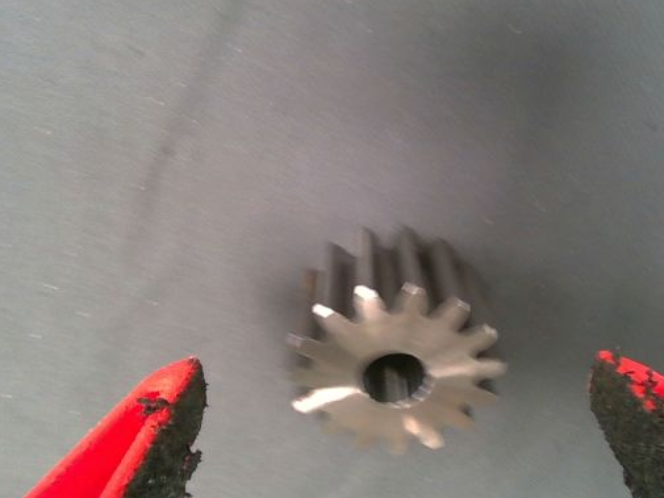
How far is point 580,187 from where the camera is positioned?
127mm

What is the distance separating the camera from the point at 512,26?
109mm

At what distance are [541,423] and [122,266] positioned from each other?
0.461 feet

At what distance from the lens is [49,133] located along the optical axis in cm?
12.4

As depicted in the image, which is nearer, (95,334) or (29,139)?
(29,139)

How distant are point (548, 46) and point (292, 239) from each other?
0.078 meters

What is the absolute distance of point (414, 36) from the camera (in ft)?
0.363

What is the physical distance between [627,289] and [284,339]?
10.1 cm

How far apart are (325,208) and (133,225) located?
0.051 m

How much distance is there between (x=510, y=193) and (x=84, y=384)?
0.139 m

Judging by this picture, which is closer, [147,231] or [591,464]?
[147,231]

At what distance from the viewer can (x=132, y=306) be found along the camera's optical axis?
147 millimetres

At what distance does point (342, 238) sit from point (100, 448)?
78mm

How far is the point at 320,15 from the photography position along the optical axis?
0.109 meters

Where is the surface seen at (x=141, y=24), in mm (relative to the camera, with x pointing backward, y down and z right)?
(-111, -49, -42)

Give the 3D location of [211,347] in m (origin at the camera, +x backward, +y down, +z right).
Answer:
(-0.153, 0.029, -0.036)

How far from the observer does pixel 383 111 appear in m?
0.119

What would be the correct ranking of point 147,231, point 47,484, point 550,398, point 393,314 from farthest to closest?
1. point 550,398
2. point 147,231
3. point 393,314
4. point 47,484

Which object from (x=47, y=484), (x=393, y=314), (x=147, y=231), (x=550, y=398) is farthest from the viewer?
(x=550, y=398)

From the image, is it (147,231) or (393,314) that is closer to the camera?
(393,314)

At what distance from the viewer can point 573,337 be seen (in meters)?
0.148

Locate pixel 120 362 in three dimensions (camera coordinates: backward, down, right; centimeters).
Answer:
(-15.7, 3.4, -6.4)

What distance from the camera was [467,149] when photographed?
4.83 inches
